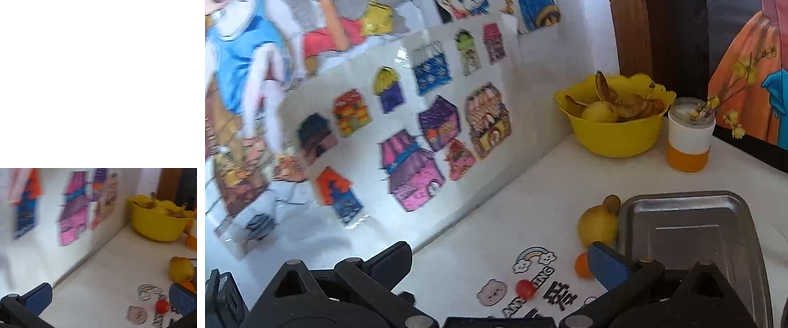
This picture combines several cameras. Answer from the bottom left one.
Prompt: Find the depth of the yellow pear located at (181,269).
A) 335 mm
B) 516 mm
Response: A

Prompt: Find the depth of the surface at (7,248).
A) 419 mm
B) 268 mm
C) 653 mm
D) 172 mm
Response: D

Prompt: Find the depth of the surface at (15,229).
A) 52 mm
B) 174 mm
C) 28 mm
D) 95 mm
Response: B

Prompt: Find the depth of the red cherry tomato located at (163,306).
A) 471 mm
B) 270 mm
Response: B

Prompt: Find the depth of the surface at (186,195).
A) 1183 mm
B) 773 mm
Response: B

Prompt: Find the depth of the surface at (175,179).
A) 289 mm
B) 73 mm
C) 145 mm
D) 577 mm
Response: D

